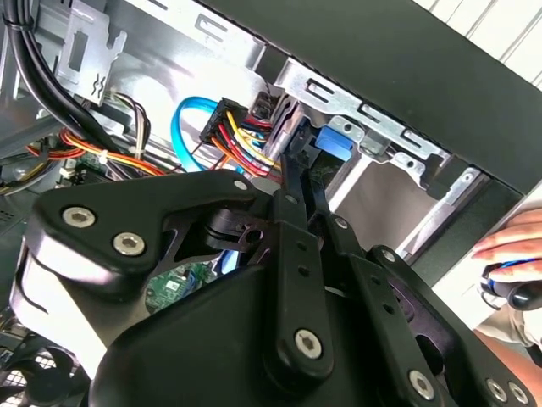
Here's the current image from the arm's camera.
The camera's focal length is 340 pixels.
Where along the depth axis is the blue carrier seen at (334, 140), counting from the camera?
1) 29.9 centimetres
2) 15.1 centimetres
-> 2) 15.1 centimetres
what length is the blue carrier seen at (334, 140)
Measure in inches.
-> 0.6 inches
